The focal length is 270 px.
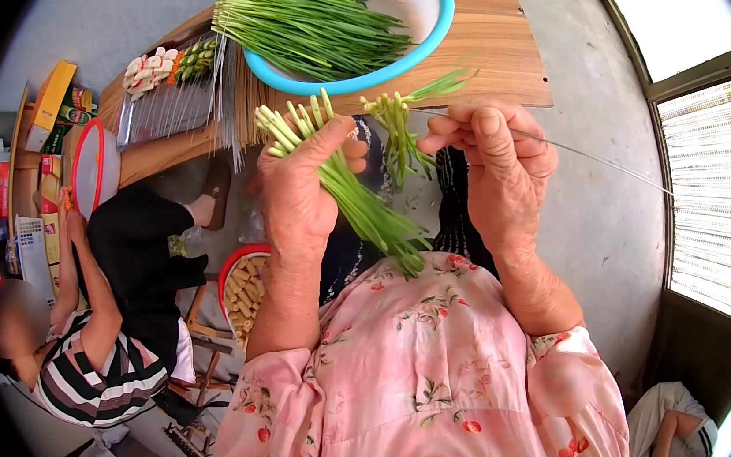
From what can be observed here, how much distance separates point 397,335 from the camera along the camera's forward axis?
257mm

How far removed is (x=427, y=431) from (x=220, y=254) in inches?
37.11

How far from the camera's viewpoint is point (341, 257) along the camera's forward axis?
0.365 m

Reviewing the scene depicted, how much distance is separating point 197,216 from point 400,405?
82.4 cm

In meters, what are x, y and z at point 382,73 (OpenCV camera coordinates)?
(0.021, -0.215, 0.335)

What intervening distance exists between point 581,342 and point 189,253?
1170mm

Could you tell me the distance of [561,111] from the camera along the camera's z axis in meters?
0.644

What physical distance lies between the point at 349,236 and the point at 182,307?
980mm

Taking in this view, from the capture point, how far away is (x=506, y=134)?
0.467 feet

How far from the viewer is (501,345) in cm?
21.5

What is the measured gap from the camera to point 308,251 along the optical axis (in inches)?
8.94

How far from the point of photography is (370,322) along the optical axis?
280 mm

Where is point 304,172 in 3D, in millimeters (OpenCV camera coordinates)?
(-47, -42, 198)

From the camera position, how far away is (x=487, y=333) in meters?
0.228

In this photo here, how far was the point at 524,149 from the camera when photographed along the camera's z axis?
14.5 cm

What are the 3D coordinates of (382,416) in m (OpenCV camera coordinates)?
(0.011, 0.147, 0.176)

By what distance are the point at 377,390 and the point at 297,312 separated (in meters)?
0.105

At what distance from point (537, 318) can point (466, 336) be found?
82 millimetres
